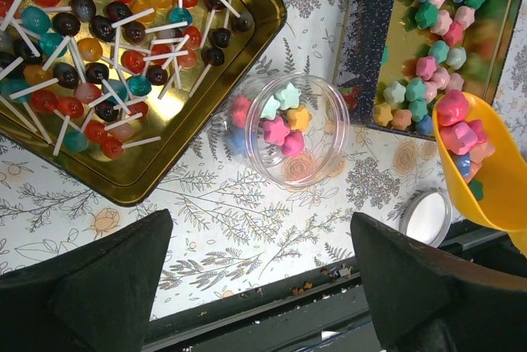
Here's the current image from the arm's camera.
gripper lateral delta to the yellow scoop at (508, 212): 19.2 centimetres right
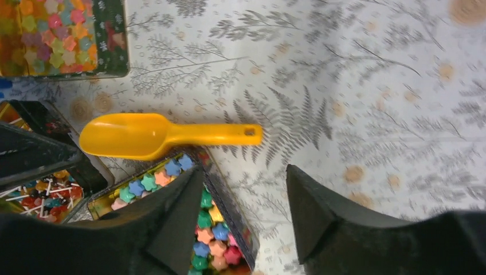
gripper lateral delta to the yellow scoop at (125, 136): 15.0 centimetres left
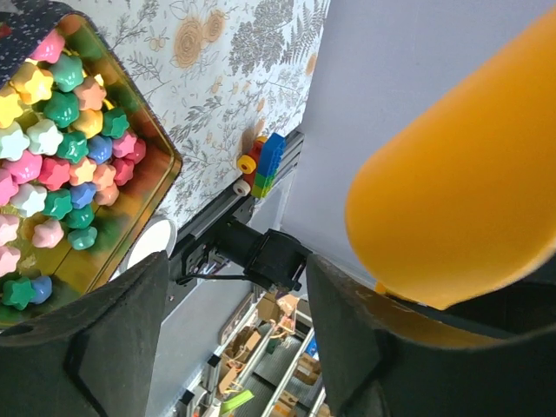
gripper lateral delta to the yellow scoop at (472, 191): 5.4 centimetres right
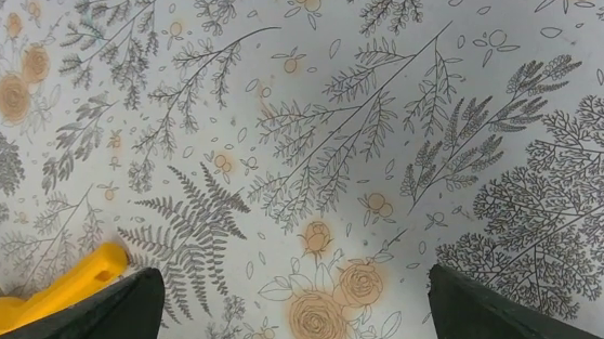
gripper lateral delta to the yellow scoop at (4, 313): 23.7 centimetres left
